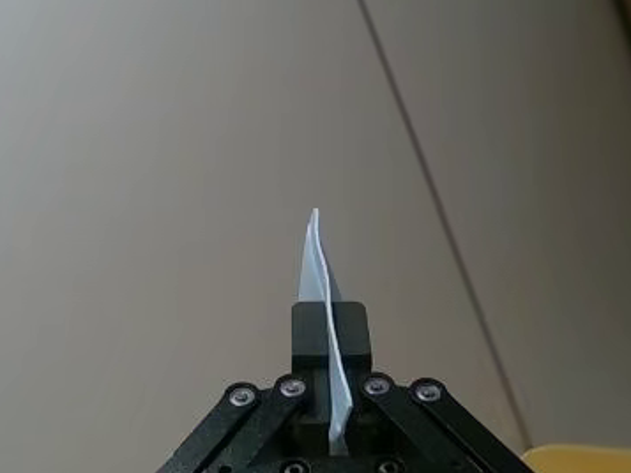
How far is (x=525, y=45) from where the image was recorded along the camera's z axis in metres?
0.69

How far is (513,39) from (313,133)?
0.962 feet

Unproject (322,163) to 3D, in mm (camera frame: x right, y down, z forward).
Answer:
(5, -53, 492)

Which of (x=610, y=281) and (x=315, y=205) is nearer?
(x=315, y=205)

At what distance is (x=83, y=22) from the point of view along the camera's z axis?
38.3 centimetres

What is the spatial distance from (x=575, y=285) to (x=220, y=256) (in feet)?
1.34

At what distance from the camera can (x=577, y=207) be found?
70.8cm

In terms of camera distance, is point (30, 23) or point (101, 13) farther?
point (101, 13)

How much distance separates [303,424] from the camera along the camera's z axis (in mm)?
152

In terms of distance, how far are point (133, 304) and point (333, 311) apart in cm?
24.0

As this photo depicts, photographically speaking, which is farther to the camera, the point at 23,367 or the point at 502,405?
the point at 502,405

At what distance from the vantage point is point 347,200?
50.4cm

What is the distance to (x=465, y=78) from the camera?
61.6 cm

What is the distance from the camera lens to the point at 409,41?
22.48 inches

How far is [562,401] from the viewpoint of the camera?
0.65 metres

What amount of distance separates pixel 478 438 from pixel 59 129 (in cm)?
29.5

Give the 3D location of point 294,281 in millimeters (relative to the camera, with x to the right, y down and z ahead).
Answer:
(-14, 29, 462)

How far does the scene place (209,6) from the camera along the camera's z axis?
1.446 feet

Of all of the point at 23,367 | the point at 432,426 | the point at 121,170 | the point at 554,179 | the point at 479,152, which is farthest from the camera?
the point at 554,179

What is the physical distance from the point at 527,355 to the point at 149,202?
0.38 m

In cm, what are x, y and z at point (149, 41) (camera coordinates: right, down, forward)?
(-10.0, -11.8, 40.9)

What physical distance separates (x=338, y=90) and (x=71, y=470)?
0.31m

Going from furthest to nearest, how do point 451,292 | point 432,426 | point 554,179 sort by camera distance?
point 554,179, point 451,292, point 432,426
